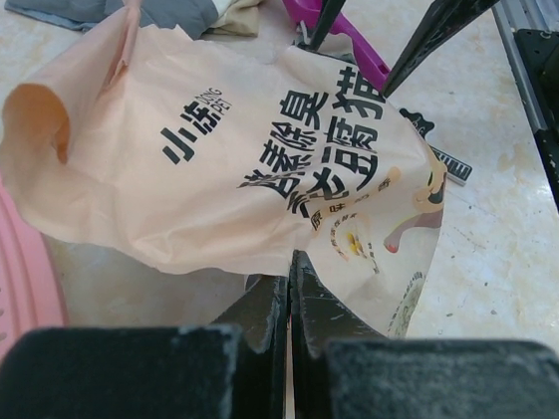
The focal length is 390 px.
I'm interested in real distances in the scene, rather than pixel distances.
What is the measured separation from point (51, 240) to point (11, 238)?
10.2cm

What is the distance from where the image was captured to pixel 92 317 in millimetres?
296

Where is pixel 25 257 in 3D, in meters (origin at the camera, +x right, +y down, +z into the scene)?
(-0.150, 0.028, 0.231)

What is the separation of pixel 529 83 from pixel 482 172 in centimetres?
17.0

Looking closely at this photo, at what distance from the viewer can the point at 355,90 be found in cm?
20.1

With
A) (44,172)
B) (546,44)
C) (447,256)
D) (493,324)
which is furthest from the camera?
(546,44)

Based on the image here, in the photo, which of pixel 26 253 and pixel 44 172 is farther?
pixel 26 253

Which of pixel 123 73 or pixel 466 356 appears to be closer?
pixel 466 356

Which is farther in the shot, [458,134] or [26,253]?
[458,134]

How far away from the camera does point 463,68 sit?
47.5 cm

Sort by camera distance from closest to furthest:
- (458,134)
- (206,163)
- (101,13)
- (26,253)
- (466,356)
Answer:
(466,356), (206,163), (26,253), (458,134), (101,13)

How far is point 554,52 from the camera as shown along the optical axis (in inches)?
17.31

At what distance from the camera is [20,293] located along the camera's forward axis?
21.4cm

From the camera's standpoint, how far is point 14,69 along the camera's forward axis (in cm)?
43.3

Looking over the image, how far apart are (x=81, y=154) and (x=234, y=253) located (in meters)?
0.058

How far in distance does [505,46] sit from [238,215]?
0.541m

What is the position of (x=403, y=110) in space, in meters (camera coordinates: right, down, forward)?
(0.131, -0.105, 0.409)

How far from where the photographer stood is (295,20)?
0.476 m

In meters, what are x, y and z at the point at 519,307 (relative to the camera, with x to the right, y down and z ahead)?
(0.200, 0.081, 0.317)

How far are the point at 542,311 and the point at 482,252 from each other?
65 millimetres

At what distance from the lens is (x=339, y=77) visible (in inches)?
8.02

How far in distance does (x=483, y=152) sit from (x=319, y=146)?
0.308 m

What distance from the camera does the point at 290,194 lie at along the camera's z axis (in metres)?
0.143
